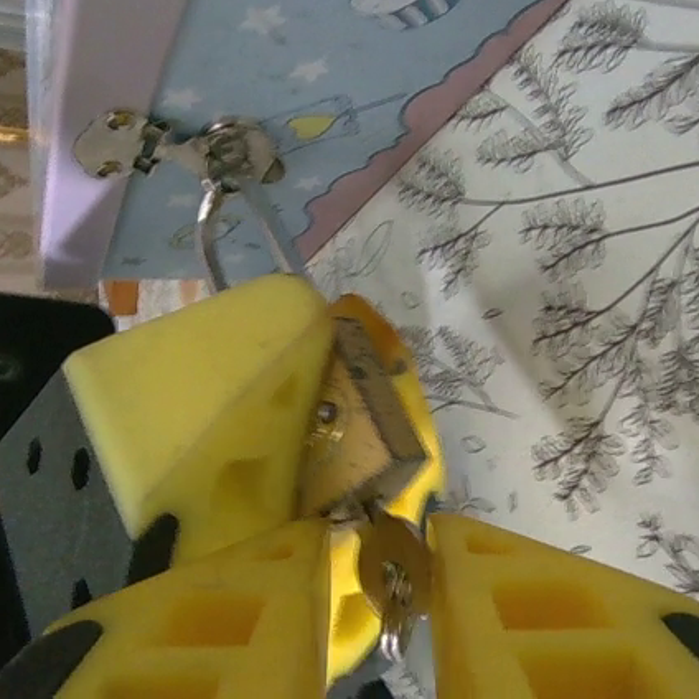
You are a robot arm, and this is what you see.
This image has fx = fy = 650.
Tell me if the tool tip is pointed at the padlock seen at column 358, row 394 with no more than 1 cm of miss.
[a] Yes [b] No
b

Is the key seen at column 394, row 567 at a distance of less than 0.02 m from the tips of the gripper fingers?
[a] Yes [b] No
a

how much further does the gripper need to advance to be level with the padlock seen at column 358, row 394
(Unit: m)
0.006 m

